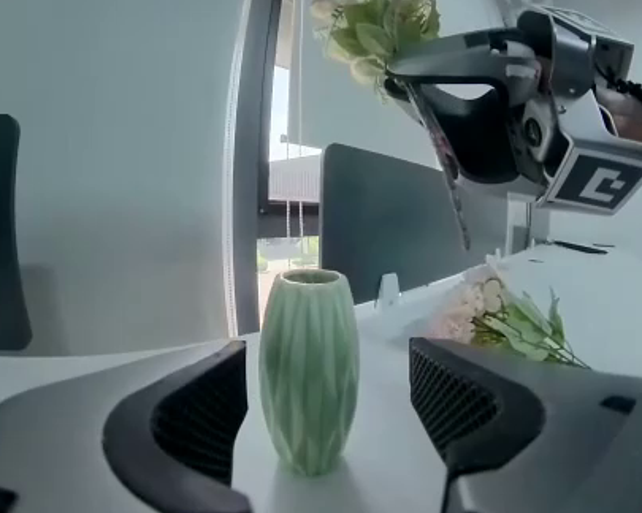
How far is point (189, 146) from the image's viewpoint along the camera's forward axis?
1.136ft

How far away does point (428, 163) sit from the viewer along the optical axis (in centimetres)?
83.4

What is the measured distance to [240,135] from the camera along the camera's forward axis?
481 millimetres

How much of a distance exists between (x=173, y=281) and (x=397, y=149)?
0.72 metres

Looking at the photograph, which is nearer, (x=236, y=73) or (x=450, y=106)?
(x=450, y=106)

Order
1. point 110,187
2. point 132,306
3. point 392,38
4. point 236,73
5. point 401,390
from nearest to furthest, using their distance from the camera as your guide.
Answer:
point 392,38
point 401,390
point 110,187
point 132,306
point 236,73

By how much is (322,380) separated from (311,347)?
0.01 m

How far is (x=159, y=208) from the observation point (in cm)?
33.7

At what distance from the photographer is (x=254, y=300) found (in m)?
0.56

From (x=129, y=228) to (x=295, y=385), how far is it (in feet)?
1.21

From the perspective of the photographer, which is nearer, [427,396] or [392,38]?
[427,396]

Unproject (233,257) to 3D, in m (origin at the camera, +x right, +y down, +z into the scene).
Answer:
(-0.193, 0.004, 0.516)

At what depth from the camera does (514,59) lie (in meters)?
0.09

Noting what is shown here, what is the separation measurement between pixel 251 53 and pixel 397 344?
681mm

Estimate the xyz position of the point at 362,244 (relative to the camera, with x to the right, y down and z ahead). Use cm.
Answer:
(5.7, -1.6, 32.7)

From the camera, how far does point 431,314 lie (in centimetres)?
35.6

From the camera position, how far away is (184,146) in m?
0.34

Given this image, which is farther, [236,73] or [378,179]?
[236,73]

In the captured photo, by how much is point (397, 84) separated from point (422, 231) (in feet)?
0.96

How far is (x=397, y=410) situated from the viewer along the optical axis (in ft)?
0.57

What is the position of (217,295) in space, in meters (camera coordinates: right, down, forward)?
(-0.183, 0.071, 0.411)

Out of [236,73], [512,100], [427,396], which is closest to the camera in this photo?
[427,396]

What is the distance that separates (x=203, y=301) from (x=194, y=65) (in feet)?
1.38
